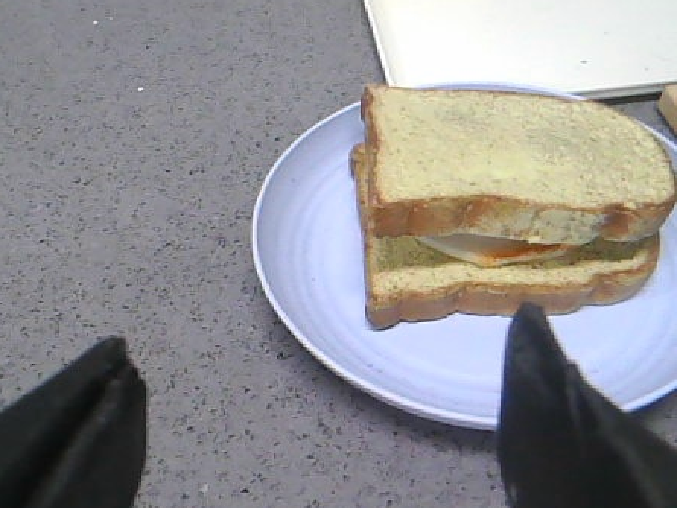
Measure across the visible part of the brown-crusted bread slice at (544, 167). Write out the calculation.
Real size ≈ 13.7 cm
Edge pixels: (371, 159), (675, 174)
Size in the image = sqrt((675 - 371)^2 + (174 - 159)^2) = 304 px
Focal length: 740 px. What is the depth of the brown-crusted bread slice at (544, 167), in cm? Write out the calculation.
Distance from the camera = focal length * real size / size in the image = 740 * 13.7 / 304 = 33.3 cm
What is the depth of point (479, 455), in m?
0.302
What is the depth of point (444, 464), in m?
0.300
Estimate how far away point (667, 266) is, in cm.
35.8
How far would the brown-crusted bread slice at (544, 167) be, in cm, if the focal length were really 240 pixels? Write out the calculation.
Distance from the camera = focal length * real size / size in the image = 240 * 13.7 / 304 = 10.8 cm
